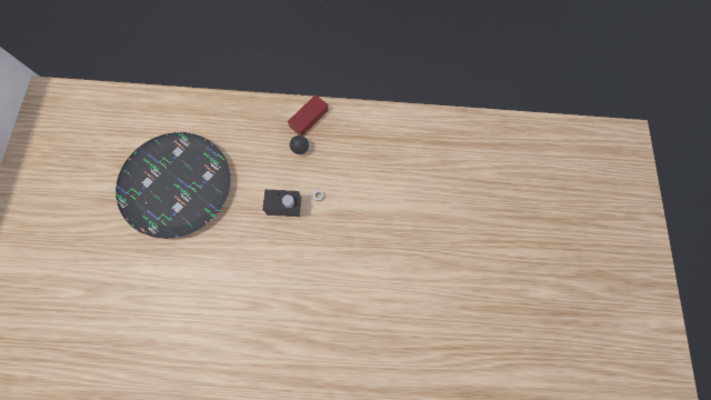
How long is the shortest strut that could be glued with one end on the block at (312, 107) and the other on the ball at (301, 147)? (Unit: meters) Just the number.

0.007

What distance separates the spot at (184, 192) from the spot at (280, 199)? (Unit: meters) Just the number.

0.202

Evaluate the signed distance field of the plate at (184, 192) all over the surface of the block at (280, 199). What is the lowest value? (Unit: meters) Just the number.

0.075

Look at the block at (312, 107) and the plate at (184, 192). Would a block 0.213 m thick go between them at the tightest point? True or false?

False.

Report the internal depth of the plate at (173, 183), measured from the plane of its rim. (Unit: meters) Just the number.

0.014

